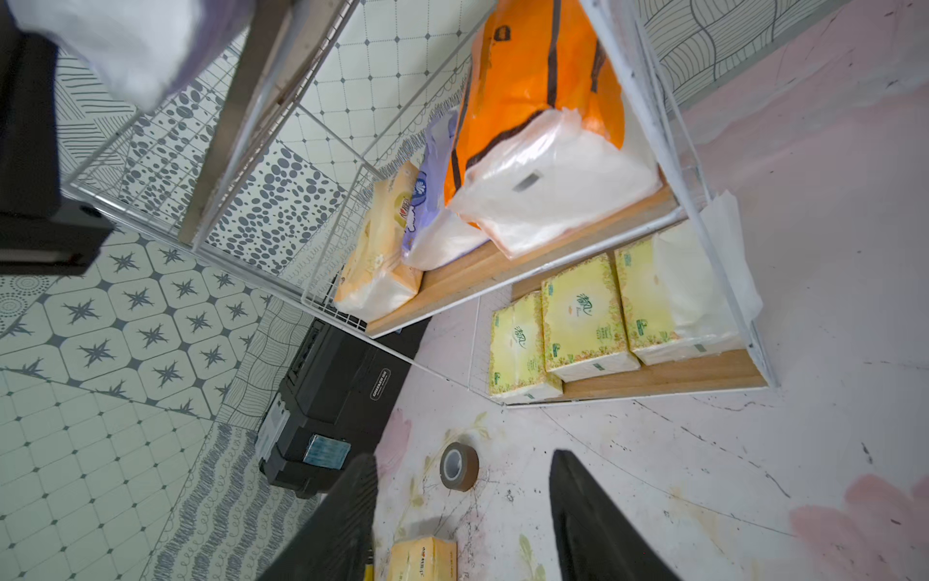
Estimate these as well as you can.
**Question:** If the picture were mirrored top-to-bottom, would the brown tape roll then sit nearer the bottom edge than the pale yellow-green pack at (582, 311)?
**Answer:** no

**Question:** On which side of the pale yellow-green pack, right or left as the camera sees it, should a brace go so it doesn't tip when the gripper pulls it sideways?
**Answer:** left

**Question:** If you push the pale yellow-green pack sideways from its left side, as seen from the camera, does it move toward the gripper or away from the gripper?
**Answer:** away from the gripper

